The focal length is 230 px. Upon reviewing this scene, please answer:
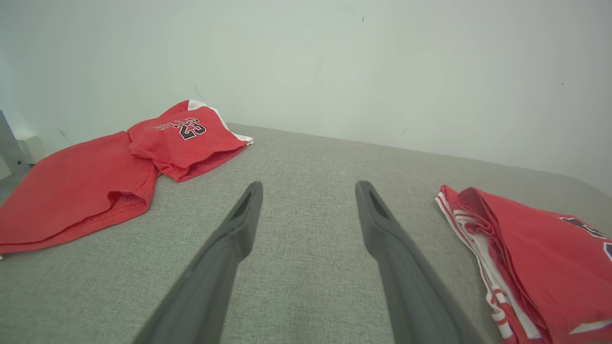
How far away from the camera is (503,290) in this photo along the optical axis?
205 millimetres

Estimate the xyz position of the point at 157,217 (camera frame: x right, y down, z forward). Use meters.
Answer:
(-0.157, 0.038, 0.236)

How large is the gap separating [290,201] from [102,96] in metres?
0.736

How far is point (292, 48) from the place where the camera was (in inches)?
22.49

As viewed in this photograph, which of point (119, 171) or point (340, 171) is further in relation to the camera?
point (340, 171)

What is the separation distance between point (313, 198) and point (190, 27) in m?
0.568

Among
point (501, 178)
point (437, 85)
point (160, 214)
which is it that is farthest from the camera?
point (437, 85)

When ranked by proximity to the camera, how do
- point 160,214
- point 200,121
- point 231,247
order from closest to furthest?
point 231,247
point 160,214
point 200,121

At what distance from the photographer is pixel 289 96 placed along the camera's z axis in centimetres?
62.8

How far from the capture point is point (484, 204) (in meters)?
0.257

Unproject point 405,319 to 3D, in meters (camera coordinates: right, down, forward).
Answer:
(0.026, 0.038, 0.061)

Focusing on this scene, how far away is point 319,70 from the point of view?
593mm

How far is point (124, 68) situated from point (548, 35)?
3.604ft

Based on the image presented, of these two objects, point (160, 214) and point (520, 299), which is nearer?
point (520, 299)

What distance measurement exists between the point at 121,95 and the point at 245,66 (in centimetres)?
38.1

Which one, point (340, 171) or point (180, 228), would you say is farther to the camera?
point (340, 171)

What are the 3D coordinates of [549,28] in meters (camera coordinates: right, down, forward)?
(0.591, -0.375, 0.519)

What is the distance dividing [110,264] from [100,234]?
0.135 feet

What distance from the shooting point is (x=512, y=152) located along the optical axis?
676 mm

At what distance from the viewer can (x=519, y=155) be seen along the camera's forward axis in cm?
67.8

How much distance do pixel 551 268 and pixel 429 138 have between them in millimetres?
528

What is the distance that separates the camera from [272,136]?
1.461 feet

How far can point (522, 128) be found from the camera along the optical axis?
0.640 m
